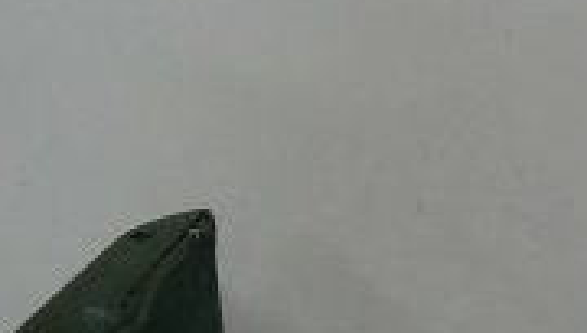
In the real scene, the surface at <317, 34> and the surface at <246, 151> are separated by 3 cm, point to point.
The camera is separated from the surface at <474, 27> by 13 cm.
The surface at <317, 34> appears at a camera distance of 14 cm.
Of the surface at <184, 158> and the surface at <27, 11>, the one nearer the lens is the surface at <184, 158>.
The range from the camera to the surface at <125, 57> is 14 cm.
